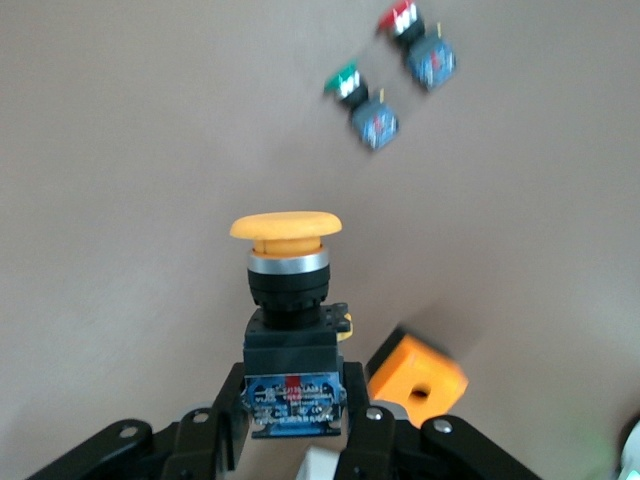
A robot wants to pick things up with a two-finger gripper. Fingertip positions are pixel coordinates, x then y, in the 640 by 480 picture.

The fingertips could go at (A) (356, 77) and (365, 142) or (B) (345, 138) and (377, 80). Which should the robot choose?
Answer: B

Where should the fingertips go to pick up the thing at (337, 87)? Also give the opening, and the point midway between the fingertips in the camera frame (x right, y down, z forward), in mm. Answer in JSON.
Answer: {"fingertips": [[339, 125], [387, 88]], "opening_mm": 58, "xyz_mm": [40, -132, 379]}

